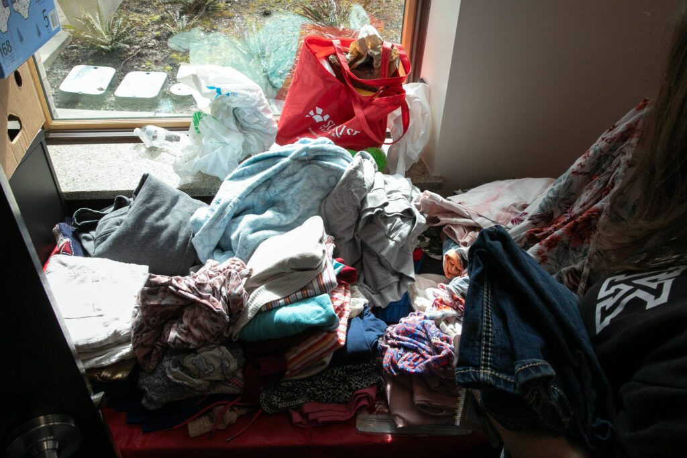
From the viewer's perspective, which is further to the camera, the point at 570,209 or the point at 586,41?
the point at 586,41

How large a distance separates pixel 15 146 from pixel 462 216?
3.81 ft

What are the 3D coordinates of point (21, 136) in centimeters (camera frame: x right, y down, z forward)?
(-81, -23, 118)

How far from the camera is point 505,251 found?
2.49 ft

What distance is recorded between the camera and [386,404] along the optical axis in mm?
1055

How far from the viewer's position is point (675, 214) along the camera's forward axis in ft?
2.21

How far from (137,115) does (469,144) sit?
118cm

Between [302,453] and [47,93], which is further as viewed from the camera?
[47,93]

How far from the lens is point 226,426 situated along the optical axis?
1.01 m

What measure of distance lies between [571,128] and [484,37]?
0.44m

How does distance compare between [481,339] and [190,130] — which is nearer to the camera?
[481,339]

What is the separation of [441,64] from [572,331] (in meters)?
1.00

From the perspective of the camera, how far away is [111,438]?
43 centimetres

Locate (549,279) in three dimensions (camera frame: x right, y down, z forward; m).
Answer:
(0.35, 0.08, 0.79)

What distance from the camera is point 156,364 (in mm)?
979

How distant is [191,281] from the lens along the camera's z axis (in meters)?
0.98

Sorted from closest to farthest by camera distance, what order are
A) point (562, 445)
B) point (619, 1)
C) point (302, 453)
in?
point (562, 445) → point (302, 453) → point (619, 1)

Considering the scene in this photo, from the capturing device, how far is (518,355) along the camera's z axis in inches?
26.7

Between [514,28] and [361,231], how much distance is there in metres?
0.73

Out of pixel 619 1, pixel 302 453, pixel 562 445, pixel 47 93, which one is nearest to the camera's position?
pixel 562 445

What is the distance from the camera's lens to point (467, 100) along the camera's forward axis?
4.71 ft

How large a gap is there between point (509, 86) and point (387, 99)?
38 centimetres

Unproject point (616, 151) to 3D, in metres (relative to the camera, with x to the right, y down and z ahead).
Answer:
(0.60, -0.17, 1.04)
